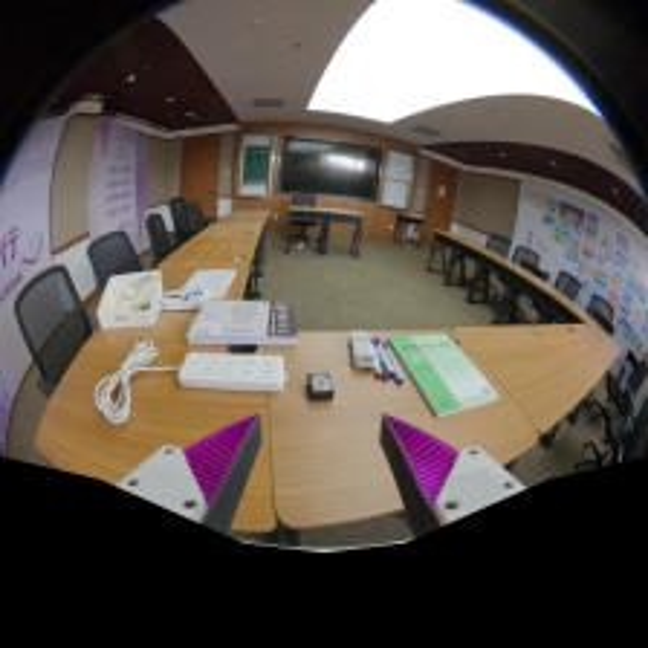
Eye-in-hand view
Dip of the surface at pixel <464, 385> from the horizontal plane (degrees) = 2
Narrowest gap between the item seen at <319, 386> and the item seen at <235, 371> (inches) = 2
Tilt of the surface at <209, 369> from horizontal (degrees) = 0
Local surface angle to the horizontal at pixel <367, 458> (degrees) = 0
